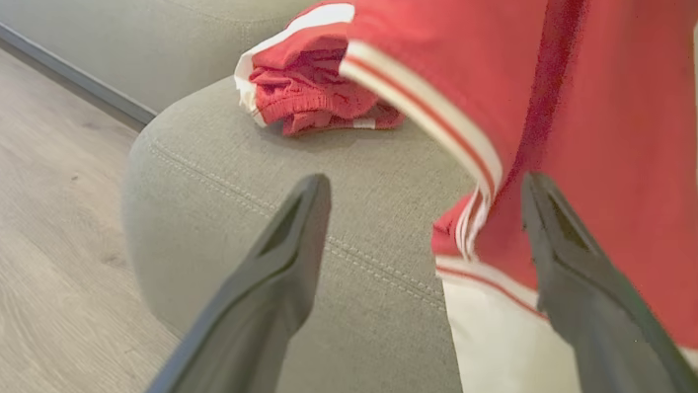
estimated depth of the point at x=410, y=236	0.374m
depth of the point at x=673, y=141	0.168m
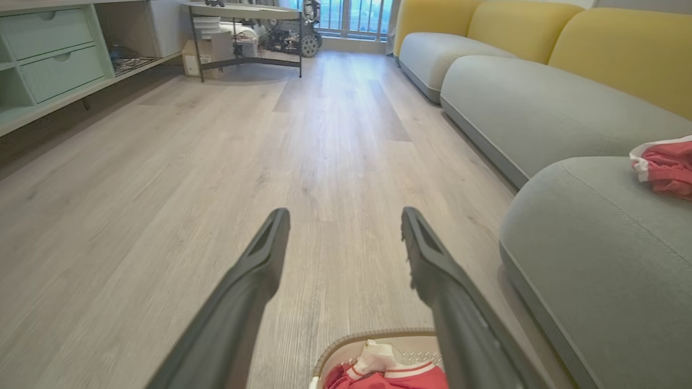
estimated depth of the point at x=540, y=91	0.975m
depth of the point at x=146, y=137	1.248m
